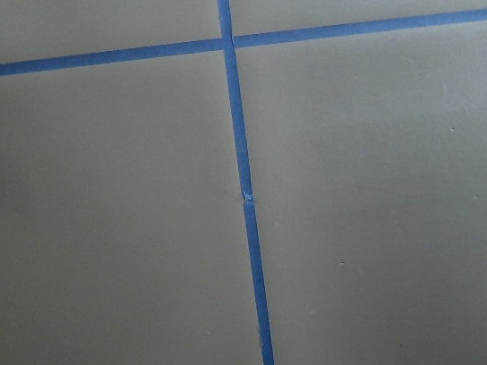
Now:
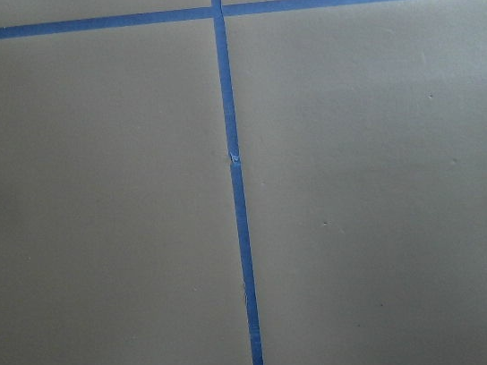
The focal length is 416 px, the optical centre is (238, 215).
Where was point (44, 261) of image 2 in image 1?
[51, 307]
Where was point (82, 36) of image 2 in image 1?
[86, 71]
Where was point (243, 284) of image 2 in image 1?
[257, 326]
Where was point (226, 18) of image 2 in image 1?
[238, 50]
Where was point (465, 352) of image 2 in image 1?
out of view
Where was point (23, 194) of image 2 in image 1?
[28, 238]
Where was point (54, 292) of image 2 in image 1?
[62, 338]
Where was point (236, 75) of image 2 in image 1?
[249, 110]
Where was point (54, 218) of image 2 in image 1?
[60, 262]
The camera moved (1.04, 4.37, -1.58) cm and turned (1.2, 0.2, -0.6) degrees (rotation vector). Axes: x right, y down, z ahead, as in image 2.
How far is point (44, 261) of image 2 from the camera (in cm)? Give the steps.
In image 1: (51, 307)
Lens distortion: small
Corrected for the turn = (51, 307) rotated by (-1.2, -0.2, 0.6) degrees = (47, 314)
Shift in y = 314 − 261 = 53 px
Pixels from centre = 314 − 215 = 99 px
Depth = (focal length × move down − pixels from centre × move ahead) / shift = (416 × 4.37 − 99 × (-1.58)) / 53 = (1817.92 − (-156.42)) / 53 = 1974.34 / 53 = 37.3 cm
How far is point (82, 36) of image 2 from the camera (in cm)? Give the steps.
In image 1: (86, 71)
Lens distortion: small
Corrected for the turn = (86, 71) rotated by (-1.2, -0.2, 0.6) degrees = (87, 79)
Shift in y = 79 − 36 = 43 px
Pixels from centre = 79 − 215 = -136 px
Depth = (focal length × move down − pixels from centre × move ahead) / shift = (416 × 4.37 − (-136) × (-1.58)) / 43 = (1817.92 − 214.88) / 43 = 1603.04 / 43 = 37.3 cm
